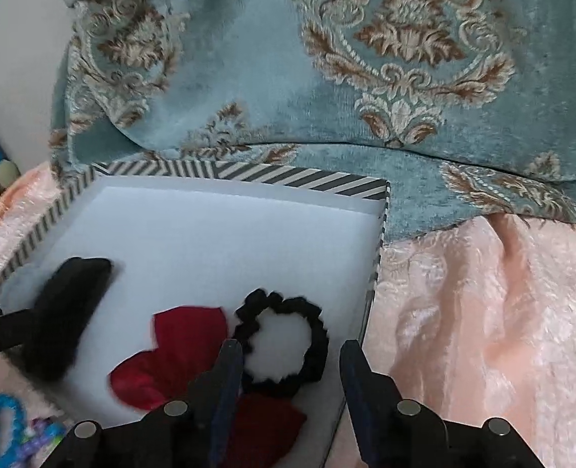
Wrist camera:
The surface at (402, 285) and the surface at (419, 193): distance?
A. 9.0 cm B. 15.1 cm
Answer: A.
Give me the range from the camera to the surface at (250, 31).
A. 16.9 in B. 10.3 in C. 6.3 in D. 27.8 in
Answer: B.
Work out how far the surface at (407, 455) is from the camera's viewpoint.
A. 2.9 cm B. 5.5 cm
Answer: B.
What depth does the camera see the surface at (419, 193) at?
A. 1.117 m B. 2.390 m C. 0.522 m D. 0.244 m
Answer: D.
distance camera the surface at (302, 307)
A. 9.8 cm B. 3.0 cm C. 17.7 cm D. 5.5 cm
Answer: C.
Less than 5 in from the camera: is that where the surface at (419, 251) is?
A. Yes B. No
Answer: B.
